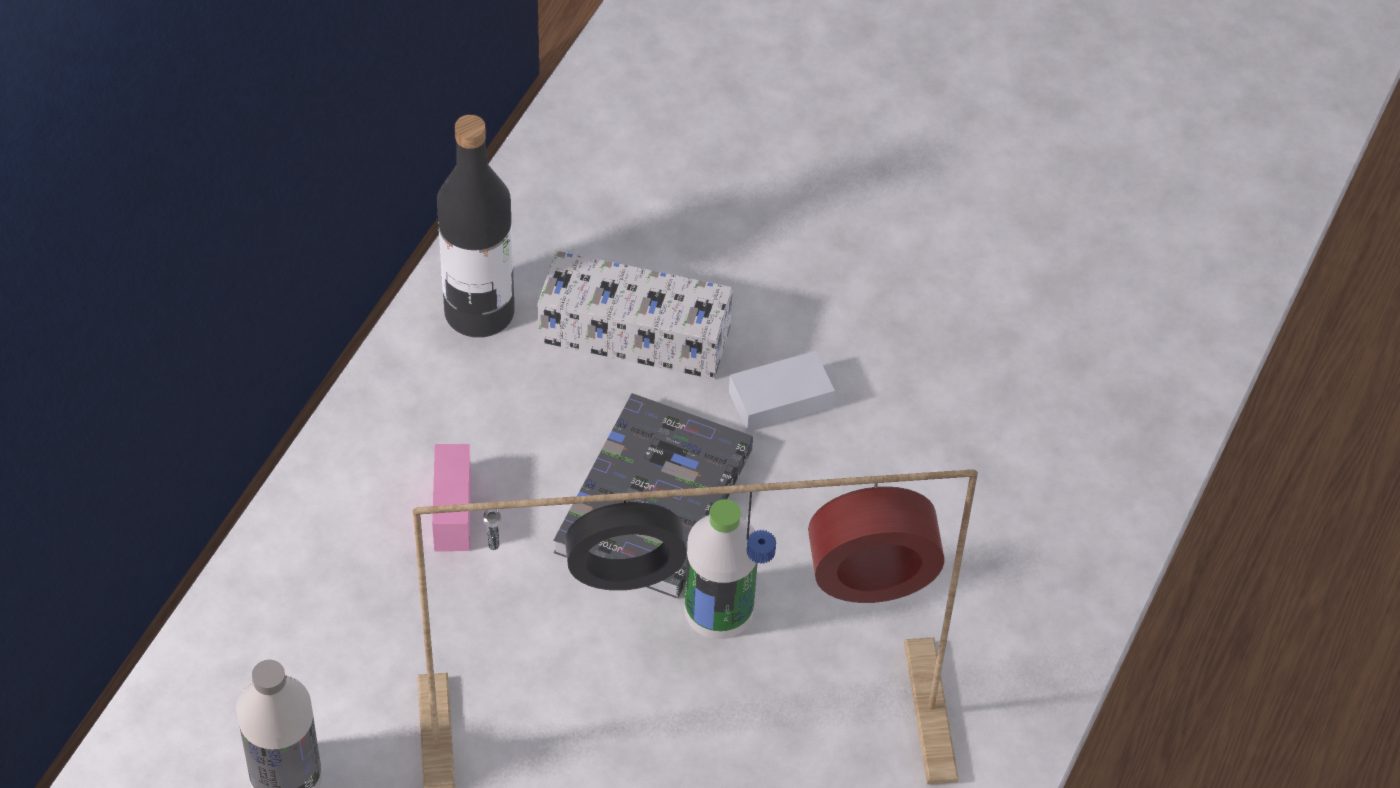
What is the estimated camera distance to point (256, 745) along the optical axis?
277.7 cm

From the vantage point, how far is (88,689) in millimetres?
3789

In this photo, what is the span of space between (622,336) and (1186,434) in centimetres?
60.5

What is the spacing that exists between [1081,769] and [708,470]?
95.4 cm

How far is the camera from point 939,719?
293.5cm

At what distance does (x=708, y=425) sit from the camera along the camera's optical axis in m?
3.118

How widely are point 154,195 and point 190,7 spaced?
0.232 meters

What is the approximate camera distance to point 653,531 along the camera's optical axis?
2.593 metres

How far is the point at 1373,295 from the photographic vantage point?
4.272 meters

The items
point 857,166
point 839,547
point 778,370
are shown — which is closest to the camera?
point 839,547

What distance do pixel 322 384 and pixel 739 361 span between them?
3.565 feet

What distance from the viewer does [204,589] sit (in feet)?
9.882

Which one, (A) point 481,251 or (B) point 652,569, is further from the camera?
(A) point 481,251

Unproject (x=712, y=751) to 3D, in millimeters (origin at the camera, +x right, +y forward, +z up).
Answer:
(12, 2920, -349)

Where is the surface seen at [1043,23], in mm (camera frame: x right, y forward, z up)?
(402, 3499, 433)

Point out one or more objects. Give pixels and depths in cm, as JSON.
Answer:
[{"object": "bottle", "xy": [278, 730], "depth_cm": 275.7}, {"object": "block", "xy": [781, 391], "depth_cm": 313.9}]

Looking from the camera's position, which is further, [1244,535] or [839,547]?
[1244,535]

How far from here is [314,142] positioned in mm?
3786
